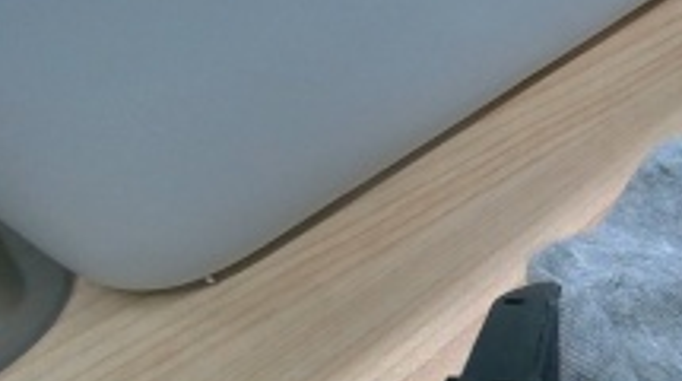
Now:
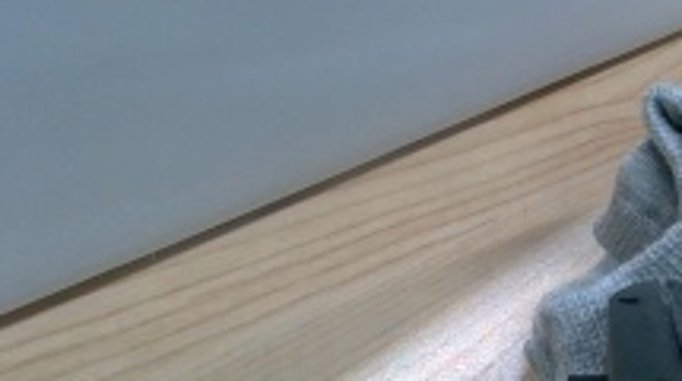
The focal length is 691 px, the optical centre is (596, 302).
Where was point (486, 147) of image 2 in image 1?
[596, 66]
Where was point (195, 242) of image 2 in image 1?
[392, 173]
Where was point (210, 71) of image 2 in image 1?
[383, 29]
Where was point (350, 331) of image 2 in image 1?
[511, 212]
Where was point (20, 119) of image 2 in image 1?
[277, 81]
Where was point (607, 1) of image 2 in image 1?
out of view
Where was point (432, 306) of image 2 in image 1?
[570, 185]
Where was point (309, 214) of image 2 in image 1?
[467, 140]
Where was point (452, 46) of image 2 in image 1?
out of view
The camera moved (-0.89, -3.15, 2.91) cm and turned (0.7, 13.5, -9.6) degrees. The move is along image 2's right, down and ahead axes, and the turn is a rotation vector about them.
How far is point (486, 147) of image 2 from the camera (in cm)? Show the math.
Match in image 1: (596, 66)
Lens distortion: small
Without the rotation = (596, 66) rotated by (-0.7, -13.5, 9.6) degrees = (471, 60)
Shift in y = 60 − 147 = -87 px
Pixels from centre = 60 − 302 = -242 px
Depth = (focal length × move down − pixels from centre × move ahead) ÷ shift = (691 × (-3.15) − (-242) × 2.91) ÷ (-87) = (-2176.65 − (-704.22)) ÷ (-87) = -1472.43 ÷ (-87) = 16.9 cm
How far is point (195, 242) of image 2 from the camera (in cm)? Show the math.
Match in image 1: (392, 173)
Lens distortion: small
Without the rotation = (392, 173) rotated by (-0.7, -13.5, 9.6) degrees = (227, 119)
Shift in y = 119 − 242 = -123 px
Pixels from centre = 119 − 302 = -183 px
Depth = (focal length × move down − pixels from centre × move ahead) ÷ shift = (691 × (-3.15) − (-183) × 2.91) ÷ (-123) = (-2176.65 − (-532.53)) ÷ (-123) = -1644.12 ÷ (-123) = 13.4 cm
